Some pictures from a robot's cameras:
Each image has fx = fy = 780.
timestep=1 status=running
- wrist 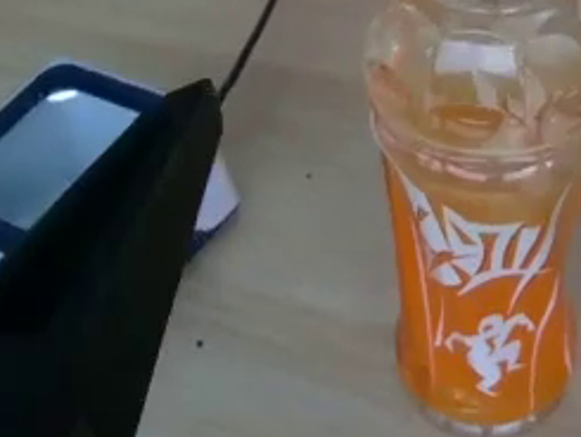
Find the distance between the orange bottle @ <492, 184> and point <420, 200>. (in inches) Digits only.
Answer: 0.9
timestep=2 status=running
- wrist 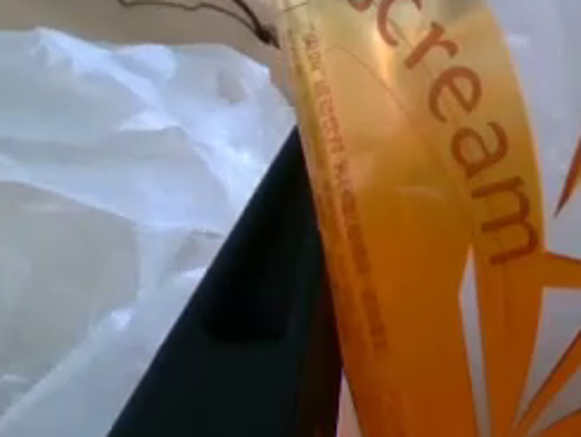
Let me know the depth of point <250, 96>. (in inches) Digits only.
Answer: 12.9
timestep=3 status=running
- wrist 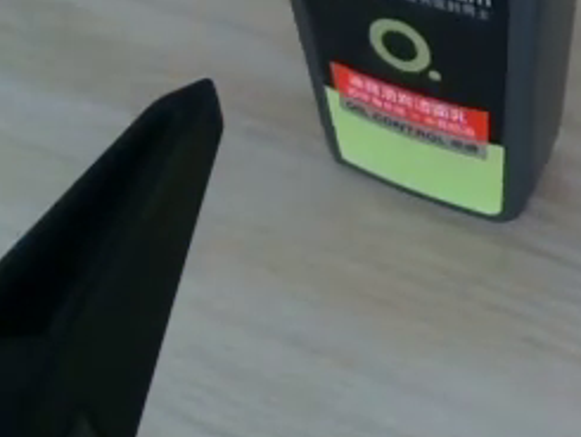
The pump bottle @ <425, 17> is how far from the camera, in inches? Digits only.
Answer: 6.3
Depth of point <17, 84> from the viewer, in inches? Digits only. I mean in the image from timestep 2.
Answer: 15.2
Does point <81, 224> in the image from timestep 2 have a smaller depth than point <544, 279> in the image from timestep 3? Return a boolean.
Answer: false
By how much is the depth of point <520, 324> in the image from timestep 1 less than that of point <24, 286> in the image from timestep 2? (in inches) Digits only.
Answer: 4.6
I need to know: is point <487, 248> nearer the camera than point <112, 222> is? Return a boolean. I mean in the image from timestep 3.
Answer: false
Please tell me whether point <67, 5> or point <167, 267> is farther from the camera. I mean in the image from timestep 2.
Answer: point <67, 5>
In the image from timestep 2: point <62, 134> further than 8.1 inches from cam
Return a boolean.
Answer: true
